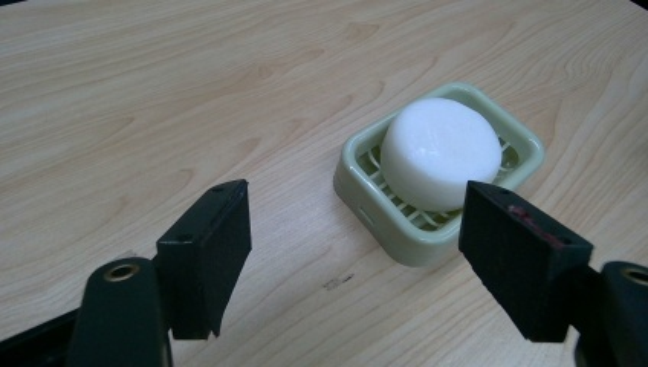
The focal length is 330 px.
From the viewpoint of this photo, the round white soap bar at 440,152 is 18 cm away.
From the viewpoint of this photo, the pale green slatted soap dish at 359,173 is 19 cm away.
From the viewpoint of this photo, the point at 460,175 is 17 cm away.
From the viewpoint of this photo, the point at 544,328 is 7 cm away.
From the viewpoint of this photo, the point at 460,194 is 18 cm away.
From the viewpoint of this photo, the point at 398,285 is 19 cm away.
